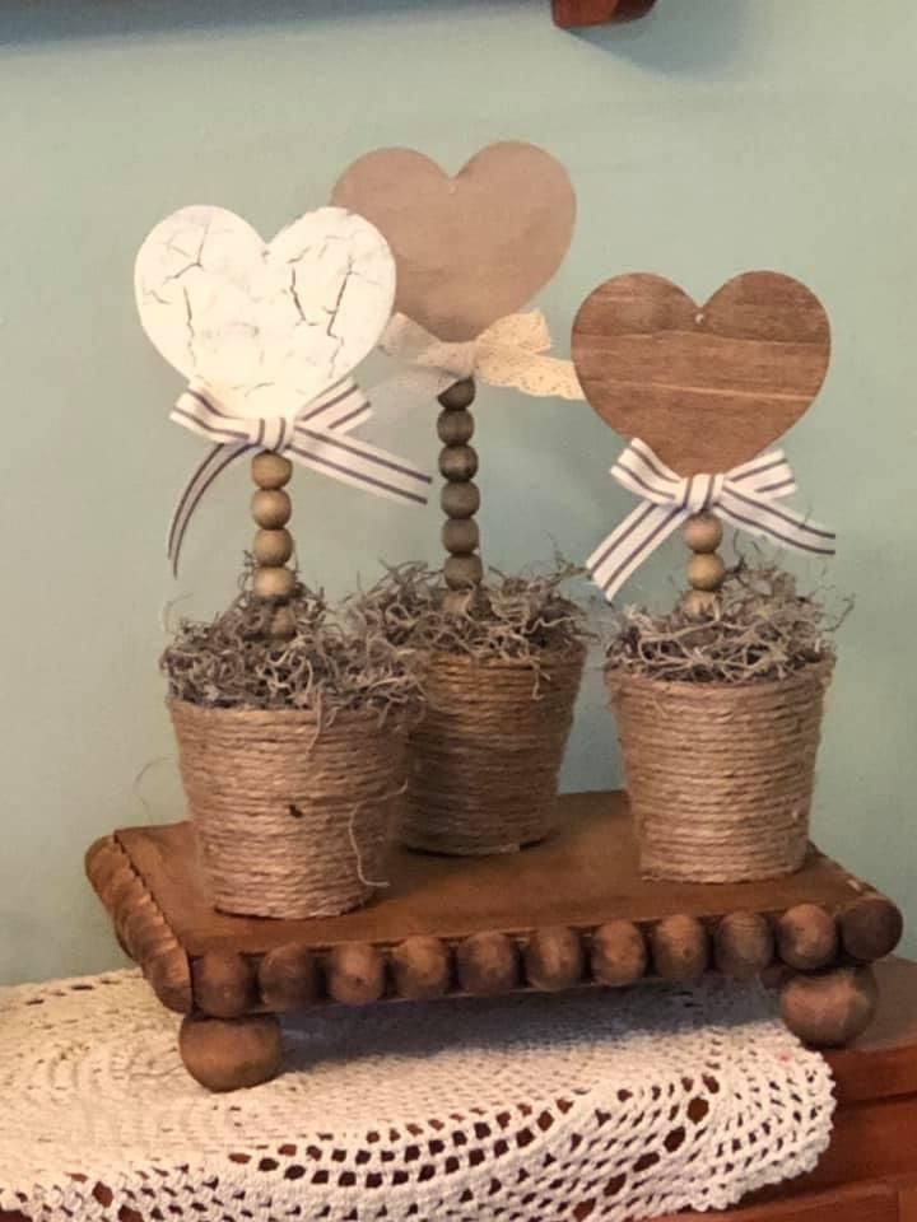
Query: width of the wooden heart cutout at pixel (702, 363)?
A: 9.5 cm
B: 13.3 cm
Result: A
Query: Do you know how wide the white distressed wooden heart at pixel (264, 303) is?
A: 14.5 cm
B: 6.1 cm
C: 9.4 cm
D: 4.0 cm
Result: C
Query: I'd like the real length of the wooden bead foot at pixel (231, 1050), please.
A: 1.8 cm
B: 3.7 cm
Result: B
